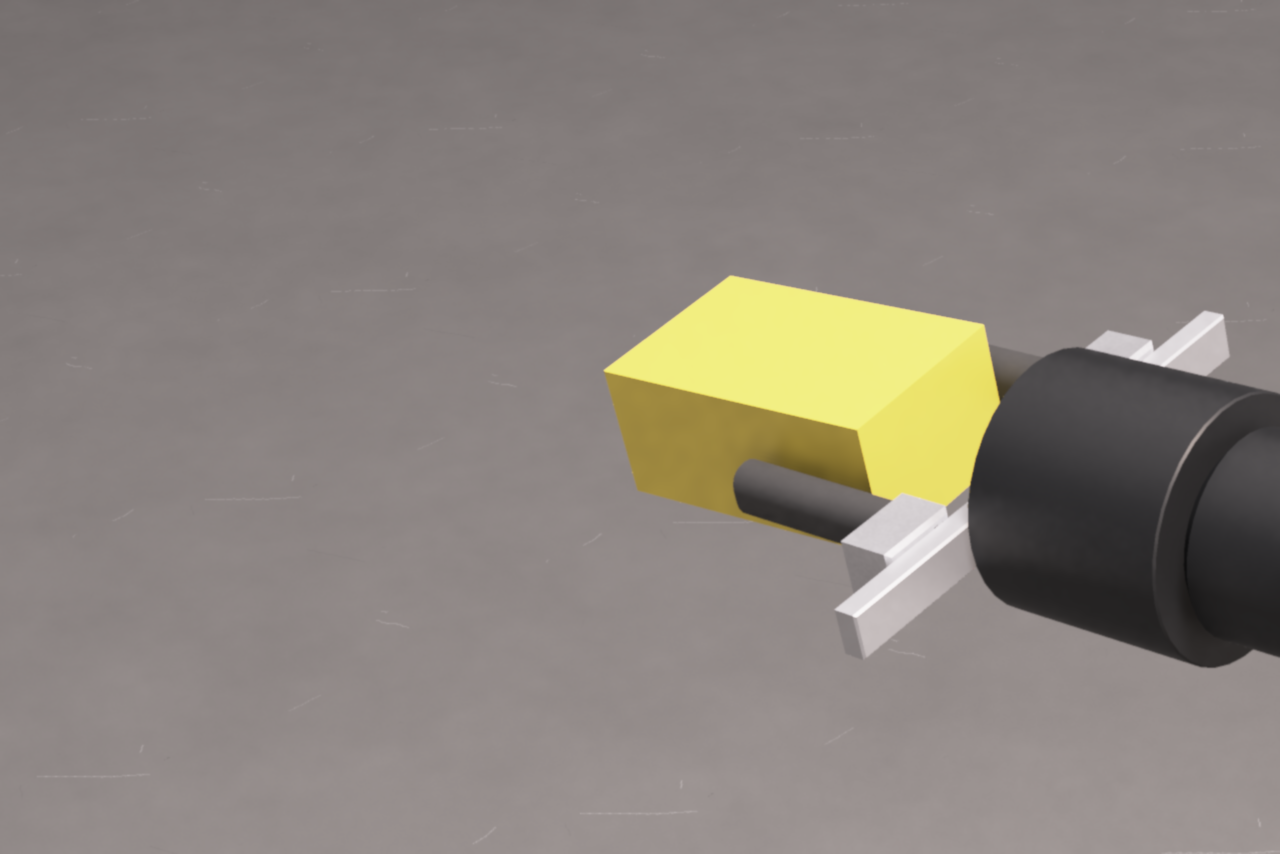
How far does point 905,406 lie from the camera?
0.64 metres

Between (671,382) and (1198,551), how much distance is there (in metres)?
0.14

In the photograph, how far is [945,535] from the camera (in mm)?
600

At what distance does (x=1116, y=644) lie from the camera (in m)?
1.07

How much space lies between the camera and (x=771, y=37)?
1639mm

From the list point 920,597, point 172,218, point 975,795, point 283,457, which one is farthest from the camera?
point 172,218

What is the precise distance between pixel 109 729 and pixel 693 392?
46.4cm

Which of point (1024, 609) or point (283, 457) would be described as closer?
point (1024, 609)

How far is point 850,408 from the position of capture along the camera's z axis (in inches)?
24.89

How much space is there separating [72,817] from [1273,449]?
0.56 m

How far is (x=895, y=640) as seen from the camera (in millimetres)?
1082

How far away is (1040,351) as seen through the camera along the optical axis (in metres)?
1.28

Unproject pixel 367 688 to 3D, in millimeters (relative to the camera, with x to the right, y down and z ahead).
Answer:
(-101, 97, 1070)

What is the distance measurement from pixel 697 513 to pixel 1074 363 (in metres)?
0.58

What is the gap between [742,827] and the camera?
98.4 cm

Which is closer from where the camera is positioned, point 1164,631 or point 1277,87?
point 1164,631

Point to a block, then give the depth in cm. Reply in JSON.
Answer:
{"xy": [803, 396], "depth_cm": 64.2}

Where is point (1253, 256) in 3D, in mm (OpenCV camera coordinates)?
(290, -81, 1359)
